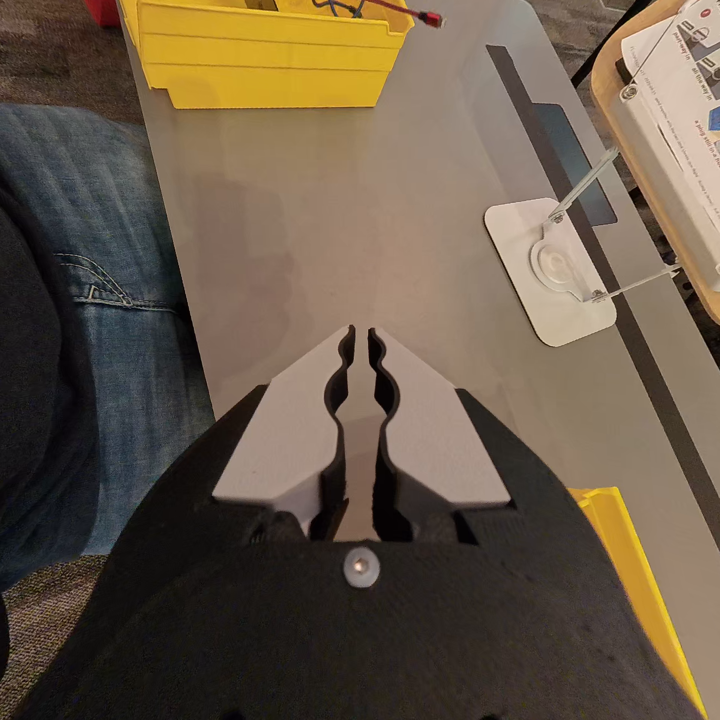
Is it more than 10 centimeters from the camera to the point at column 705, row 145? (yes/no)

Yes

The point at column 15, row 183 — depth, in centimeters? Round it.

Around 27 centimeters

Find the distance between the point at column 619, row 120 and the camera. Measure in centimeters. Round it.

Around 30 centimeters

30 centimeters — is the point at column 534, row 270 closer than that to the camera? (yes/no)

No

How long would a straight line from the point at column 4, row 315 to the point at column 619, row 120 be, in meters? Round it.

Around 0.55 meters

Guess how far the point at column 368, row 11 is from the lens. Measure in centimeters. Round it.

Around 40 centimeters

